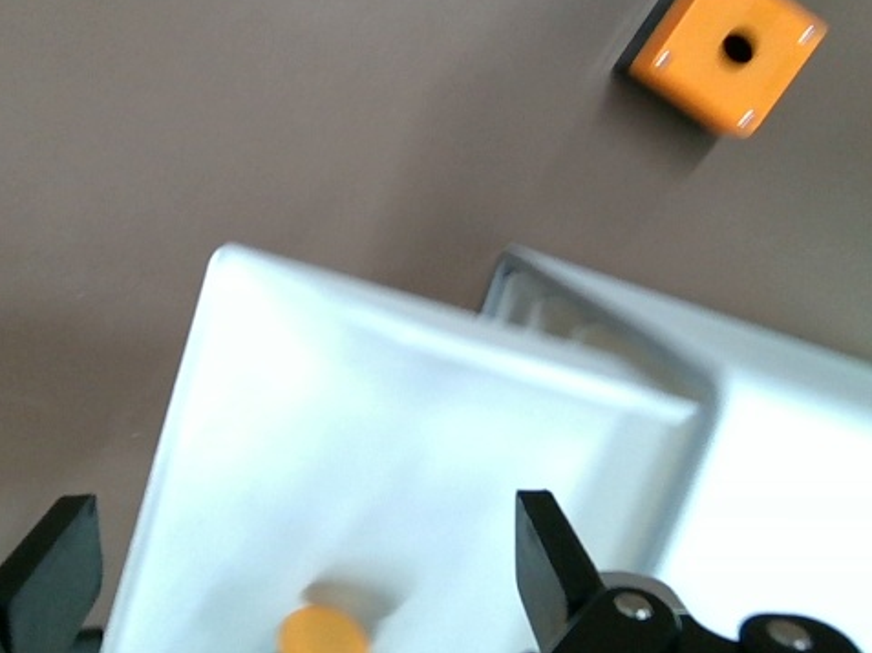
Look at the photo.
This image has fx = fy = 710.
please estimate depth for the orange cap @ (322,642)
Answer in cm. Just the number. 29.1
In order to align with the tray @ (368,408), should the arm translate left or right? right
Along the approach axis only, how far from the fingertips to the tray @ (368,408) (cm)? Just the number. 11.6
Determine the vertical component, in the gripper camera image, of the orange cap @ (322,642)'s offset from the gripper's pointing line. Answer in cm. down 11.8
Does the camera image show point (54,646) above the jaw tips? no
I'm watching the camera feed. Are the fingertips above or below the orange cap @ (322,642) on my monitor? above
